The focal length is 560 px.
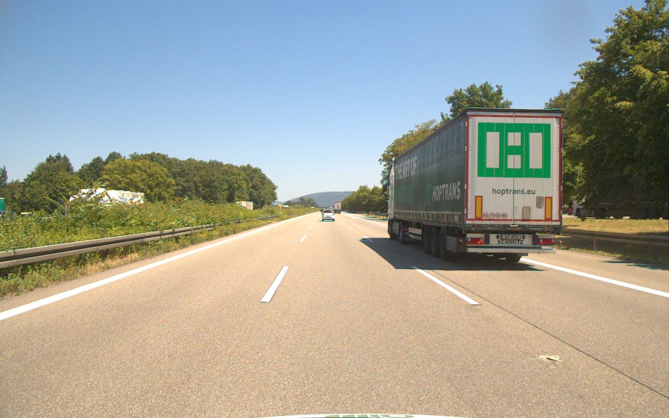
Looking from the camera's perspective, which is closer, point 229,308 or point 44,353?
point 44,353

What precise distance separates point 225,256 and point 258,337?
1199 cm

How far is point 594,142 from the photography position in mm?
30786

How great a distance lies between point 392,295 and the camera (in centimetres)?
1018

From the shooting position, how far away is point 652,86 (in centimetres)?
2191

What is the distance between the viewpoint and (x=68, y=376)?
17.1 feet

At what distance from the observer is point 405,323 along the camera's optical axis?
7.68m

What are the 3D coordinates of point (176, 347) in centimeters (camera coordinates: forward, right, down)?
(625, -182, 150)

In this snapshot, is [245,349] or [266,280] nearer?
[245,349]

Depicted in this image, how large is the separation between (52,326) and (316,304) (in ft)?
12.5

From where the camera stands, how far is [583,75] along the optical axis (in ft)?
95.3

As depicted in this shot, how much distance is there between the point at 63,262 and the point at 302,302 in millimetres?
7242

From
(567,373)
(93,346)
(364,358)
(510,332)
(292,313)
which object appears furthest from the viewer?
(292,313)

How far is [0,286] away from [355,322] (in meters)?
6.64

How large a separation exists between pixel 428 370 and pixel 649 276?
32.5ft

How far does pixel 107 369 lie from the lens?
5449 mm

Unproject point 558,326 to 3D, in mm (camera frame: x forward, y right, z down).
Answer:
(7516, 2914, 1535)

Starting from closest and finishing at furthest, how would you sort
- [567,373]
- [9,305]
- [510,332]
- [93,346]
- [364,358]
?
[567,373]
[364,358]
[93,346]
[510,332]
[9,305]

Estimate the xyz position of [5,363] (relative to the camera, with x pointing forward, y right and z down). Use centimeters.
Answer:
(568, -338, 152)

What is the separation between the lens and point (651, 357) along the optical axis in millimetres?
5924

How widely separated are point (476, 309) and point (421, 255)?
1049 cm

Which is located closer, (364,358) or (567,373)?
(567,373)

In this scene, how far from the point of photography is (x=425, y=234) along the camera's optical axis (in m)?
20.4
